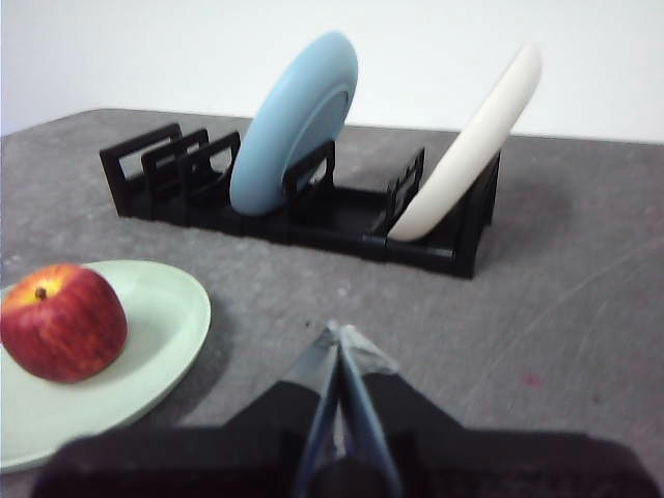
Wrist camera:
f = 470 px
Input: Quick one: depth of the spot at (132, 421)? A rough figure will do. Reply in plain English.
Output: Roughly 11 inches from the viewpoint.
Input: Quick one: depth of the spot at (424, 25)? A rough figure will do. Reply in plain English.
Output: Roughly 28 inches from the viewpoint.
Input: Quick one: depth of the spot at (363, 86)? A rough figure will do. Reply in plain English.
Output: Roughly 31 inches from the viewpoint.
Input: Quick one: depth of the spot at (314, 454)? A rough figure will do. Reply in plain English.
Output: Roughly 4 inches from the viewpoint.
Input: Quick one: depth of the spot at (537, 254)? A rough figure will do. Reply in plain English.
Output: Roughly 17 inches from the viewpoint.
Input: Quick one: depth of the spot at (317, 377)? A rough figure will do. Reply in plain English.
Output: Roughly 4 inches from the viewpoint.
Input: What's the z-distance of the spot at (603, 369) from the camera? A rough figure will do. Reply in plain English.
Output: Maybe 12 inches.
